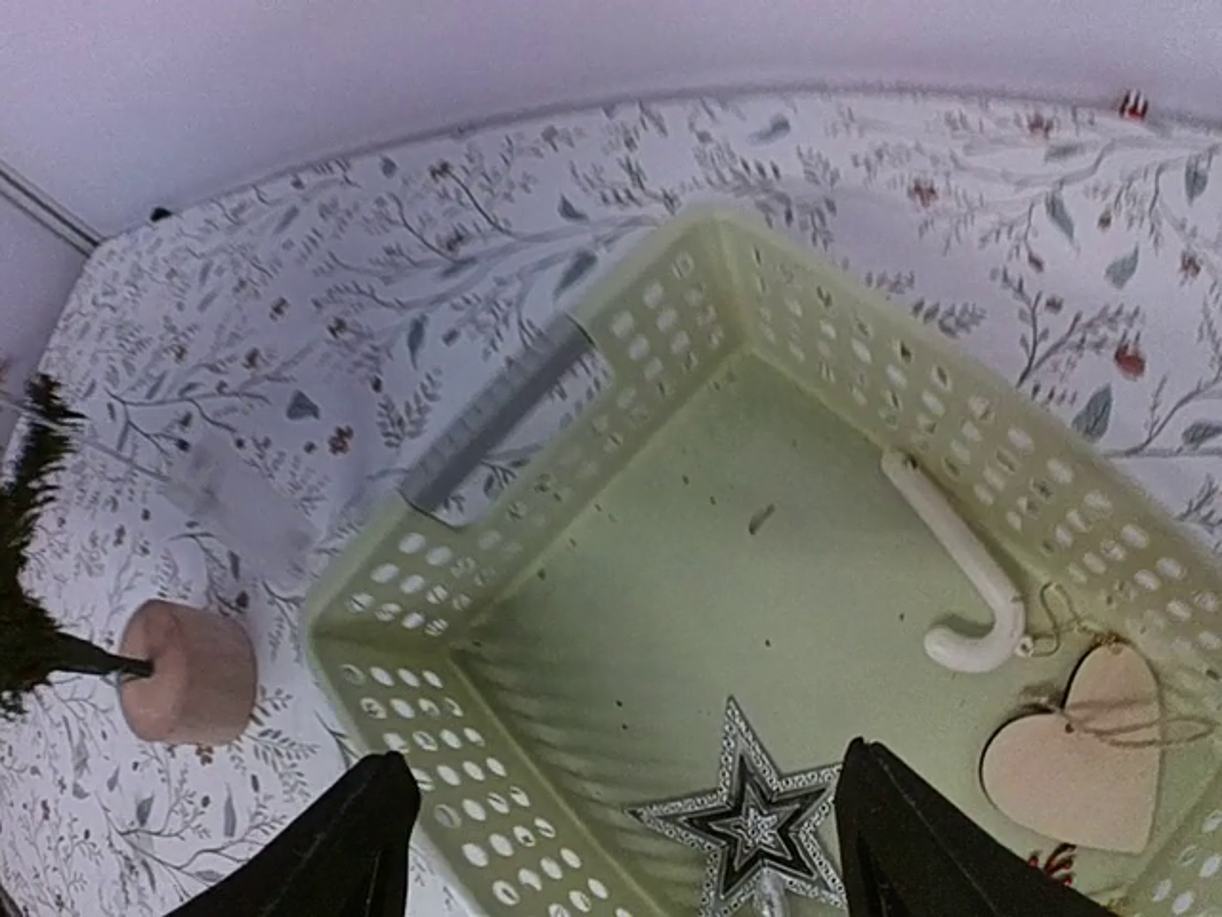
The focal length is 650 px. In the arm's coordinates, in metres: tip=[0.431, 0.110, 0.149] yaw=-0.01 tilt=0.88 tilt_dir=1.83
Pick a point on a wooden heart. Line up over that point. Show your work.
Wooden heart: pixel (1083, 791)
Where the gripper would land: (745, 740)
Error right in the image ≈ 0.124 m
Error up in the image ≈ -0.037 m
Image right, in the arm's axes = (cos(yaw), sin(yaw)) = (cos(-0.01), sin(-0.01)) = (1.000, -0.010)
Image up, in the arm's axes = (-sin(yaw), cos(yaw)) = (0.010, 1.000)
Move = error right * image right + error up * image up = 0.124 * (1.000, -0.010) + (-0.037) * (0.010, 1.000) = (0.124, -0.038) m
Goal = tip + move = (0.431, 0.110) + (0.124, -0.038) = (0.555, 0.072) m
Distance to move = sqrt(0.124^2 + (-0.038)^2) = 0.130 m
Lined up before the move (within 0.02 m)? 0.130 >= 0.02, so no
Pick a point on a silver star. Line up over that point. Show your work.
Silver star: pixel (757, 822)
Where the gripper would land: (745, 740)
Error right in the image ≈ 0.003 m
Error up in the image ≈ -0.031 m
Image right, in the arm's axes = (cos(yaw), sin(yaw)) = (cos(-0.01), sin(-0.01)) = (1.000, -0.010)
Image up, in the arm's axes = (-sin(yaw), cos(yaw)) = (0.010, 1.000)
Move = error right * image right + error up * image up = 0.003 * (1.000, -0.010) + (-0.031) * (0.010, 1.000) = (0.003, -0.031) m
Goal = tip + move = (0.431, 0.110) + (0.003, -0.031) = (0.434, 0.079) m
Distance to move = sqrt(0.003^2 + (-0.031)^2) = 0.031 m
Lined up before the move (within 0.02 m)? 0.031 >= 0.02, so no
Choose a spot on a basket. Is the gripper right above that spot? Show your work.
Basket: pixel (548, 650)
Where the gripper would land: (745, 740)
Error right in the image ≈ -0.077 m
Error up in the image ≈ 0.038 m
Image right, in the arm's axes = (cos(yaw), sin(yaw)) = (cos(-0.01), sin(-0.01)) = (1.000, -0.010)
Image up, in the arm's axes = (-sin(yaw), cos(yaw)) = (0.010, 1.000)
Move = error right * image right + error up * image up = -0.077 * (1.000, -0.010) + 0.038 * (0.010, 1.000) = (-0.077, 0.039) m
Goal = tip + move = (0.431, 0.110) + (-0.077, 0.039) = (0.354, 0.149) m
Distance to move = sqrt((-0.077)^2 + 0.039^2) = 0.086 m
Lined up (within 0.02 m)? 0.086 >= 0.02, so no
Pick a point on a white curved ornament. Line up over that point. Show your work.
White curved ornament: pixel (965, 654)
Where the gripper would land: (745, 740)
Error right in the image ≈ 0.083 m
Error up in the image ≈ 0.022 m
Image right, in the arm's axes = (cos(yaw), sin(yaw)) = (cos(-0.01), sin(-0.01)) = (1.000, -0.010)
Image up, in the arm's axes = (-sin(yaw), cos(yaw)) = (0.010, 1.000)
Move = error right * image right + error up * image up = 0.083 * (1.000, -0.010) + 0.022 * (0.010, 1.000) = (0.083, 0.021) m
Goal = tip + move = (0.431, 0.110) + (0.083, 0.021) = (0.514, 0.131) m
Distance to move = sqrt(0.083^2 + 0.021^2) = 0.086 m
Lined up before the move (within 0.02 m)? 0.086 >= 0.02, so no
